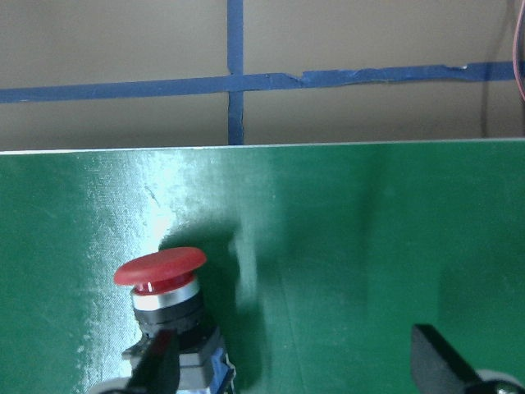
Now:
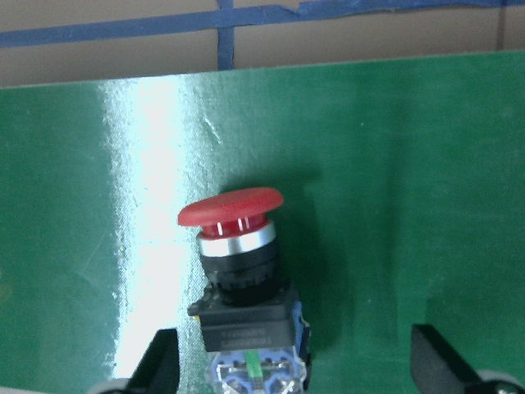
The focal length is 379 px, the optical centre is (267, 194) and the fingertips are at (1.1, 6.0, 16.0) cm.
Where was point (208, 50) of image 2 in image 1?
[219, 111]
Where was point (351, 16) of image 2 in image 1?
[350, 85]
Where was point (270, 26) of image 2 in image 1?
[276, 92]
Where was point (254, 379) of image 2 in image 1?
out of view
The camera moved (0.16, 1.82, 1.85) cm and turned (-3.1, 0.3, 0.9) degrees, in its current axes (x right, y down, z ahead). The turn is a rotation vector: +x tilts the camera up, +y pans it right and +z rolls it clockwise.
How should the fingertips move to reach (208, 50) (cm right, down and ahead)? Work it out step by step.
In image 1: (219, 111)
Lens distortion: small
With the camera's turn undone = (219, 111) rotated by (3.1, -0.3, -0.9) degrees = (215, 90)
Parallax in y = 90 - 50 = 40 px
Pixels from centre = 90 - 194 = -104 px
Depth = (focal length * move down - pixels from centre * move ahead) / parallax = (379 * 1.82 - (-104) * 1.85) / 40 = (689.78 - (-192.4)) / 40 = 882.18 / 40 = 22.1 cm
Right of the camera = (x - centre x) * depth / focal length = (208 - 267) * 22.1 / 379 = -3.4 cm
Down from the camera = (y - centre y) * depth / focal length = (50 - 194) * 22.1 / 379 = -8.4 cm
From the fingertips = (right, down, depth) - fingertips = (-3.4, -8.4, 22.1) - (1.1, 6.0, 16.0) = (-4.5, -14.4, 6.1) cm
Between the fingers? no
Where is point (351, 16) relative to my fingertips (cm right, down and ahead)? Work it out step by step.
In image 1: (350, 85)
Lens distortion: small
With the camera's turn undone = (350, 85) rotated by (3.1, -0.3, -0.9) degrees = (347, 61)
Parallax in y = 61 - 16 = 45 px
Pixels from centre = 61 - 194 = -133 px
Depth = (focal length * move down - pixels from centre * move ahead) / parallax = (379 * 1.82 - (-133) * 1.85) / 45 = (689.78 - (-246.05)) / 45 = 935.83 / 45 = 20.8 cm
Right of the camera = (x - centre x) * depth / focal length = (351 - 267) * 20.8 / 379 = 4.6 cm
Down from the camera = (y - centre y) * depth / focal length = (16 - 194) * 20.8 / 379 = -9.8 cm
From the fingertips = (right, down, depth) - fingertips = (4.6, -9.8, 20.8) - (1.1, 6.0, 16.0) = (3.5, -15.8, 4.8) cm
Between the fingers? no
